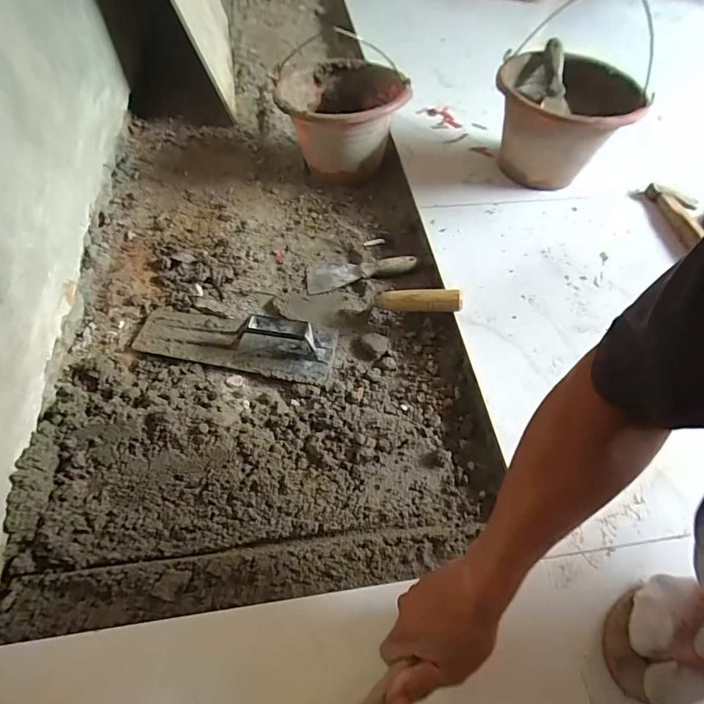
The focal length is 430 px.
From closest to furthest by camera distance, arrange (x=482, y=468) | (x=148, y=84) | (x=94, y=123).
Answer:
(x=482, y=468), (x=94, y=123), (x=148, y=84)

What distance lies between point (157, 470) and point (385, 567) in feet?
0.959

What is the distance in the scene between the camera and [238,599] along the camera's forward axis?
1.469ft

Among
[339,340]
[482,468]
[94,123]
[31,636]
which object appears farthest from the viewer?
[94,123]

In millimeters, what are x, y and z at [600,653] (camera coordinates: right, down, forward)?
(253, 307, 438)

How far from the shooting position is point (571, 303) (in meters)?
0.711

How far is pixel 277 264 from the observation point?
796 millimetres

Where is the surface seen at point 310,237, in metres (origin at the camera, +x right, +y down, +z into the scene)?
(-0.081, -0.225, 0.847)

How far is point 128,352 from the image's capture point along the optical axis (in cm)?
66.0

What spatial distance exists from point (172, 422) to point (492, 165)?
2.895 feet

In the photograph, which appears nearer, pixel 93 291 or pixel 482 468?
pixel 482 468

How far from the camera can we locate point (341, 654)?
1.333ft

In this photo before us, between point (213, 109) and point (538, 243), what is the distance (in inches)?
33.53

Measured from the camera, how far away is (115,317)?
70.5 cm

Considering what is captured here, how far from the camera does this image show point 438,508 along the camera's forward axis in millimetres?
539

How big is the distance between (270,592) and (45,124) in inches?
27.68

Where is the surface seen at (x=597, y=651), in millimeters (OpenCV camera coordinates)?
(251, 306, 440)

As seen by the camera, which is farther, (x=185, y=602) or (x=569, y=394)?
(x=185, y=602)

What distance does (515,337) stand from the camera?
0.656 m

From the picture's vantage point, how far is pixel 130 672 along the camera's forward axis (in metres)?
0.404

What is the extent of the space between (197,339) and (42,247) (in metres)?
0.232

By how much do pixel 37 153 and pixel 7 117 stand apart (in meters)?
0.059

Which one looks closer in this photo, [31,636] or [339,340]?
[31,636]
